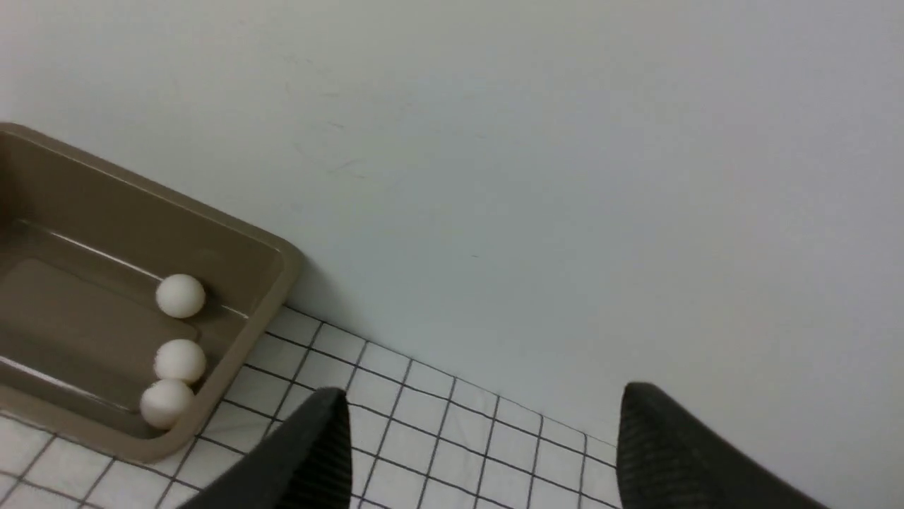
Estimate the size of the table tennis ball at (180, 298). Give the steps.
Physical size ≈ 3.5 cm
Opposite edges: (180, 274), (180, 318)
Size in the image = 318 - 274 = 44 px
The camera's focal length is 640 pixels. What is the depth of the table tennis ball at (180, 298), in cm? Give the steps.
Distance from the camera = focal length × physical size / size in the image = 640 × 3.5 / 44 = 50.9 cm
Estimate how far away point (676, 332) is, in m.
0.50
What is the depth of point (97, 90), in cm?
46.7
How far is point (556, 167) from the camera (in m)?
0.42
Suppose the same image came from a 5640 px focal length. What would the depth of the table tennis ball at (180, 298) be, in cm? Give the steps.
Distance from the camera = focal length × physical size / size in the image = 5640 × 3.5 / 44 = 448.6 cm
